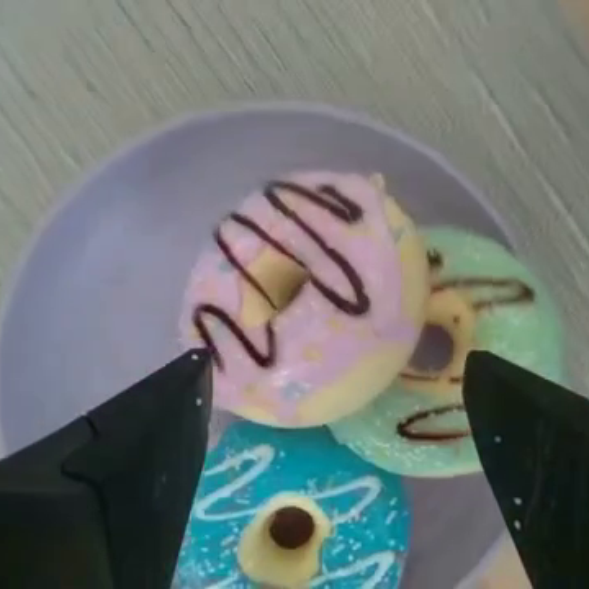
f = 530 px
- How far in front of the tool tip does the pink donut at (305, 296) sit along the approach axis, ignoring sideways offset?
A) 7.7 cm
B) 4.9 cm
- B
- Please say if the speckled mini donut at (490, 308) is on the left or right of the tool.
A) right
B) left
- A
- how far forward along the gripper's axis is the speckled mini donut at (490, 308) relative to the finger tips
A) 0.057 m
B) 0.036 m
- A
